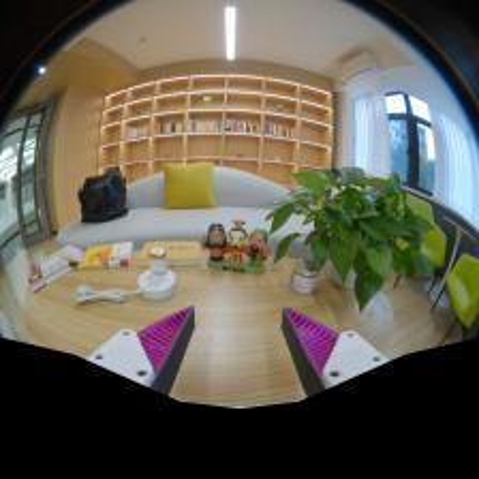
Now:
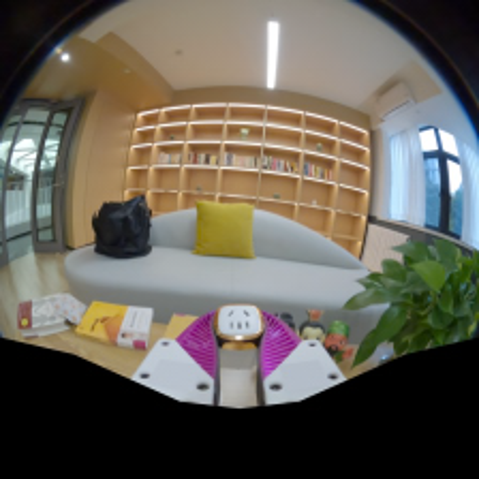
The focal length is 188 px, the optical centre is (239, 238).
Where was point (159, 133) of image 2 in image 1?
[127, 111]
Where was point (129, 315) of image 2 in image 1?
[116, 248]
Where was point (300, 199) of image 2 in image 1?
[263, 156]
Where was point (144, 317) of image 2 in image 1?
[126, 247]
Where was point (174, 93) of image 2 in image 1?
[139, 73]
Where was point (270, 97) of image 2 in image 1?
[231, 66]
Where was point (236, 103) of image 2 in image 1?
[198, 75]
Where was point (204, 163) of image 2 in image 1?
[170, 132]
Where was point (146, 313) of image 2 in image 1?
[127, 245]
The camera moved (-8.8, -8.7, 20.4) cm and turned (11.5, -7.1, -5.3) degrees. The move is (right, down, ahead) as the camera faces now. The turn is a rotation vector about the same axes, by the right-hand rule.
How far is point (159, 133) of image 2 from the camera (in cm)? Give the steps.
In image 1: (127, 111)
Lens distortion: too large to triangulate
Estimated depth ~ 232.7 cm
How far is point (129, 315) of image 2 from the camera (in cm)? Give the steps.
In image 1: (116, 248)
Lens distortion: too large to triangulate
Estimated depth ~ 39.2 cm
